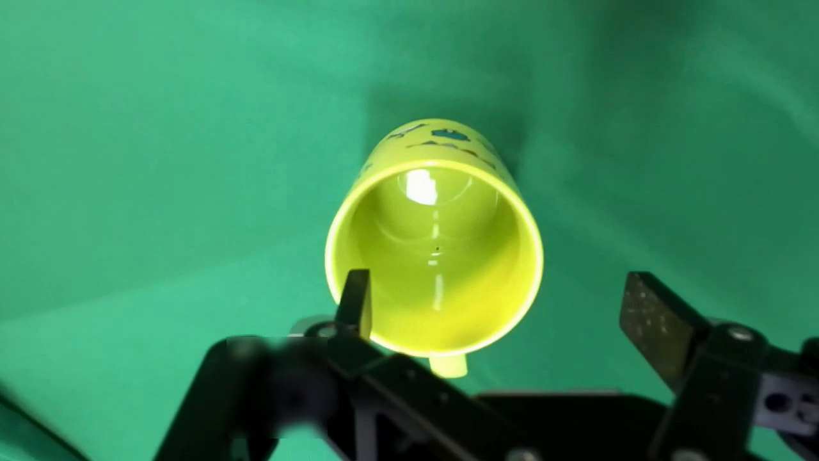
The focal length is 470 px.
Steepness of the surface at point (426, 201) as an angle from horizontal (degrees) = 5 degrees
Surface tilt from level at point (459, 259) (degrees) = 85 degrees
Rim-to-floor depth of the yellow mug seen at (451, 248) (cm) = 10 cm
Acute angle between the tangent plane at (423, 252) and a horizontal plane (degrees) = 78 degrees
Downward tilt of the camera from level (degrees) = 67 degrees
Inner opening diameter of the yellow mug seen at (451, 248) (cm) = 8 cm
